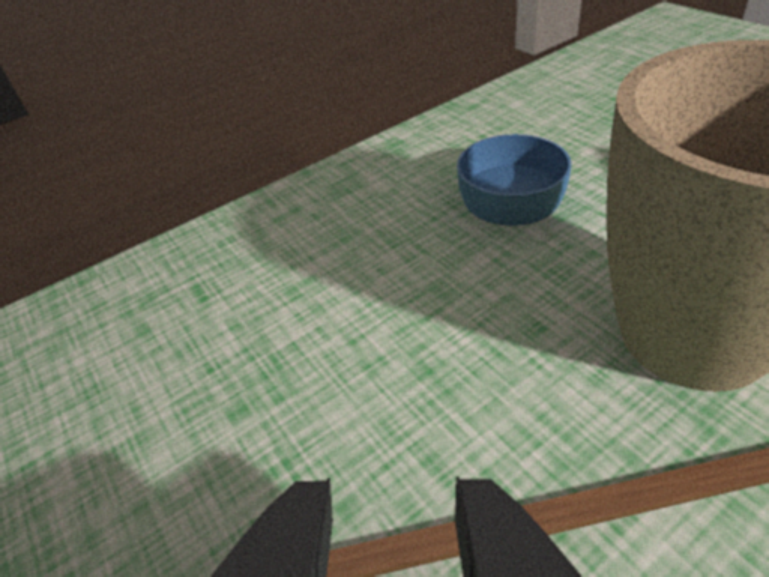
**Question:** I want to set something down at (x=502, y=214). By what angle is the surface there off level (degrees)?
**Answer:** 80 deg

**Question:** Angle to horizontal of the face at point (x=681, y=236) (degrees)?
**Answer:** 86 deg

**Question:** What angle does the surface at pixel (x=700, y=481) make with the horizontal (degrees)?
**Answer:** 0 deg

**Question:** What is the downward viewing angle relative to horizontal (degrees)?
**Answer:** 44 deg

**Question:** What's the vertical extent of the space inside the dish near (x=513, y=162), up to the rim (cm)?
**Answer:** 1.6 centimeters

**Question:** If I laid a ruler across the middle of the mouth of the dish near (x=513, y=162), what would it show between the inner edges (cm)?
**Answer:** 5.0 centimeters

